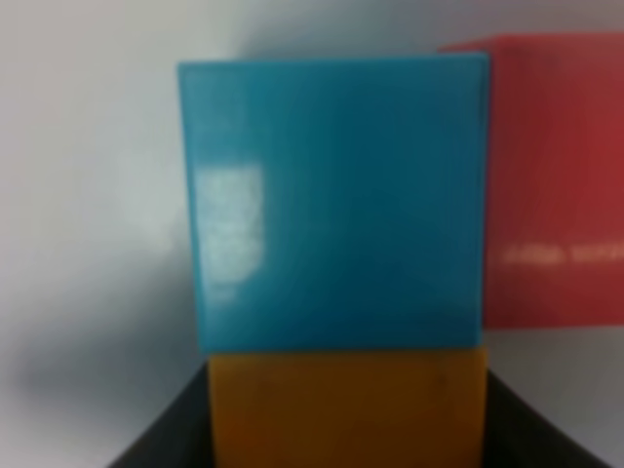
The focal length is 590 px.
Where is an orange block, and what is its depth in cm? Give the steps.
Location: (346, 409)
Opposite edges: (211, 407), (484, 407)
Apparent size = 484 − 211 = 273 px
Physical size ≈ 4.2 cm
Depth = focal length × physical size ÷ apparent size = 590 × 4.2 ÷ 273 = 9.1 cm
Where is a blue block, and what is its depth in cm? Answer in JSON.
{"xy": [331, 205], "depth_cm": 8.1}
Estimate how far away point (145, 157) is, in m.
0.12
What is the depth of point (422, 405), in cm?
9.0
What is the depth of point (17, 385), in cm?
13.0
